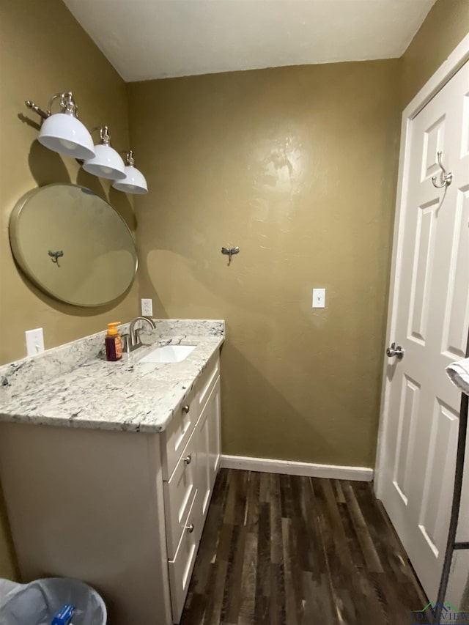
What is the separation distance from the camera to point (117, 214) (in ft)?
4.83

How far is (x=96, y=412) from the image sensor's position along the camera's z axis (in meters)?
0.78

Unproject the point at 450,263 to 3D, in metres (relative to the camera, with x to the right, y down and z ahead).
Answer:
(0.84, -0.19, 1.00)

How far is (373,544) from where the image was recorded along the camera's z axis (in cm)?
130

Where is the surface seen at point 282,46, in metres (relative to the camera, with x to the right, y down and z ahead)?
(0.25, -1.37, 1.32)

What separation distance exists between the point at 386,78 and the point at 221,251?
129 centimetres

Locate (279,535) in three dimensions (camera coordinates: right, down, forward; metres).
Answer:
(0.23, 1.16, 1.33)

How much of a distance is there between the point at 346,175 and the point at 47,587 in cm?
224

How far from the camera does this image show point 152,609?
869 mm

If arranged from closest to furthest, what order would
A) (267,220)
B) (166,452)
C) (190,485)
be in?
(166,452)
(190,485)
(267,220)

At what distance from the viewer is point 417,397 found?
1214mm

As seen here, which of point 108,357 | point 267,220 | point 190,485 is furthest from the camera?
point 267,220

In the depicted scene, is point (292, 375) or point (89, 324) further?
point (292, 375)

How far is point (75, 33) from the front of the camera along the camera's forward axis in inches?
46.5

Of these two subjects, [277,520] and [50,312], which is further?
[277,520]

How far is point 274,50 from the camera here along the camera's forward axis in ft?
4.43

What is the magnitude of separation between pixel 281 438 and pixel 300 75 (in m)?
2.20

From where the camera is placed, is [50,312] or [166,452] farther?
[50,312]

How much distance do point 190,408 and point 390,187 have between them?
1.59 meters

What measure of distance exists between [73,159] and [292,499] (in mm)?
2168

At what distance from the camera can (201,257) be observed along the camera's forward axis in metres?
1.65

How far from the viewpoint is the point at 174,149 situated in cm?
159

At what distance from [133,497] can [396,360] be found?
137 centimetres
